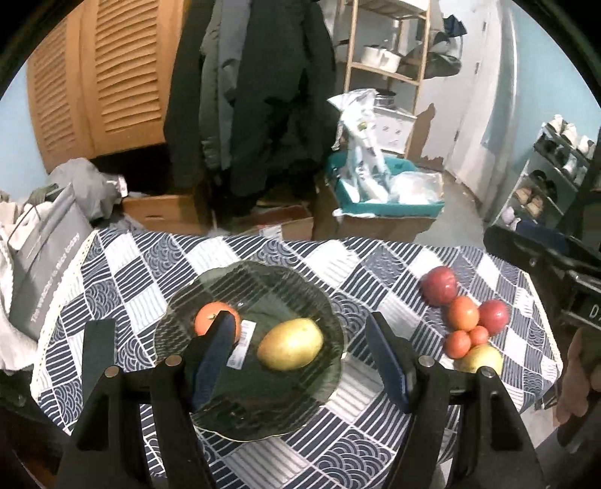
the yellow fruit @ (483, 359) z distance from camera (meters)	0.240
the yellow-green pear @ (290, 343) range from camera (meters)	0.244
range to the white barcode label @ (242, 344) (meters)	0.299
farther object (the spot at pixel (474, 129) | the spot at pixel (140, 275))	spot at pixel (474, 129)
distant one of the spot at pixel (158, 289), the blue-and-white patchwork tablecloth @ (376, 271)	blue-and-white patchwork tablecloth @ (376, 271)
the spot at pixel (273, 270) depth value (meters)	0.334
